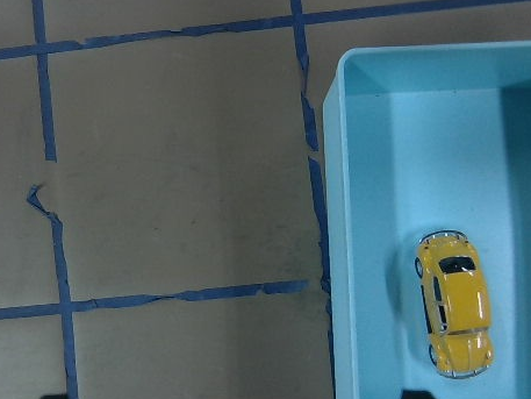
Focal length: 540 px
how long is the yellow beetle car
No need to be exact.
=> About 123 millimetres
the depth at the yellow beetle car? No need to be exact.
=> About 438 millimetres
